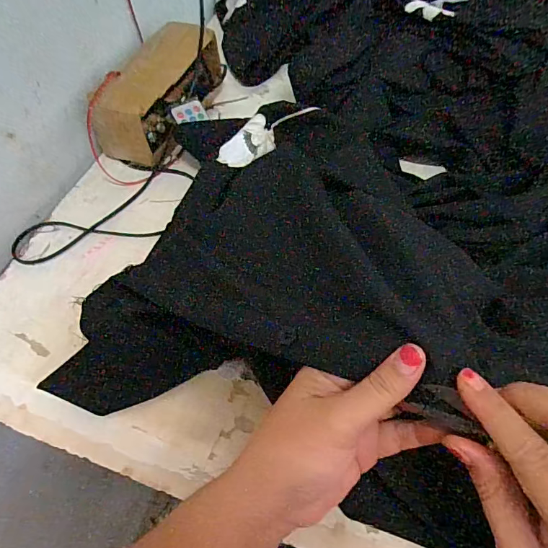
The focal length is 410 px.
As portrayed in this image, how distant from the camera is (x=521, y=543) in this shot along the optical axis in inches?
7.25

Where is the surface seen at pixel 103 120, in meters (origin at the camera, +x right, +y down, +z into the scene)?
(-0.186, -0.167, 0.451)

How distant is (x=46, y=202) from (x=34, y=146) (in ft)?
0.200

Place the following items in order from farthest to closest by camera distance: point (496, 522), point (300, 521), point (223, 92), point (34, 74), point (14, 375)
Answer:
1. point (223, 92)
2. point (34, 74)
3. point (14, 375)
4. point (300, 521)
5. point (496, 522)

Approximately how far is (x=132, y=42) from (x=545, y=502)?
0.592 meters

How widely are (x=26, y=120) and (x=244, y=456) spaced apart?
1.293 ft

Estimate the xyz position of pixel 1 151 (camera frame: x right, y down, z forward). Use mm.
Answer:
(-265, -119, 401)

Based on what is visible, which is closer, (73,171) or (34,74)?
(34,74)

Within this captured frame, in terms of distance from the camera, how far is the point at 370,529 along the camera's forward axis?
29.2 centimetres

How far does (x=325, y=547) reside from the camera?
0.288m

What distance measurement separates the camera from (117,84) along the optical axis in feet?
1.490

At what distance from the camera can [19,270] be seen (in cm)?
41.9

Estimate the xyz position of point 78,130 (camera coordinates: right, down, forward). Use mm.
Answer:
(-226, -166, 479)

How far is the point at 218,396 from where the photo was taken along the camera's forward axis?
0.347 metres

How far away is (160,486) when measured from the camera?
1.032ft

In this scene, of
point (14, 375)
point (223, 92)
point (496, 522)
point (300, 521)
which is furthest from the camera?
point (223, 92)

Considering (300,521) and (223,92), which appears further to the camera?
(223,92)

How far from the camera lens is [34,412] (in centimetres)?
35.1

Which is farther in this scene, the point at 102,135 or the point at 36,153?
the point at 102,135

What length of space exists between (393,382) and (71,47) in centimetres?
47.4

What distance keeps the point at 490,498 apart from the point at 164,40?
54.7cm

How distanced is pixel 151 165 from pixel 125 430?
29.5 cm

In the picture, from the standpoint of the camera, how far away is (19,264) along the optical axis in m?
0.422
